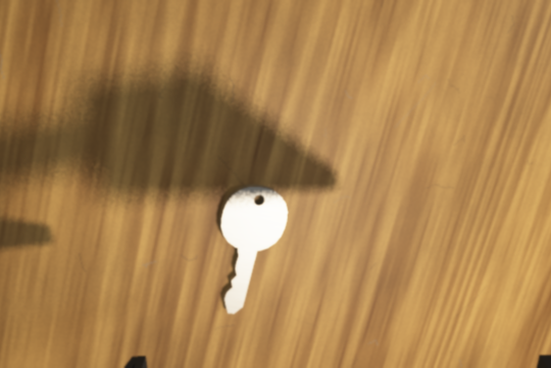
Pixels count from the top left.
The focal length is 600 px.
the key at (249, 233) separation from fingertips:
6.9 cm
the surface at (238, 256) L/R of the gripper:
left
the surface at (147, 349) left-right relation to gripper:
left
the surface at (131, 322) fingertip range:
8.9 cm
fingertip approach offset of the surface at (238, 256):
6.3 cm
